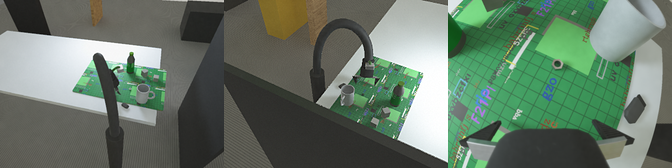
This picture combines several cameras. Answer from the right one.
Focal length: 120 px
| TCP correction for the block | Left: 9 centimeters; up: 17 centimeters. |
| the plug distance to camera | 14 centimeters. |
| the plug sideways correction | Right: 12 centimeters. |
| gripper-frame up/down to the nut | Up: 6 centimeters. |
| the nut left/right of gripper | Right. |
| gripper advance to level with the nut | 4 centimeters. |
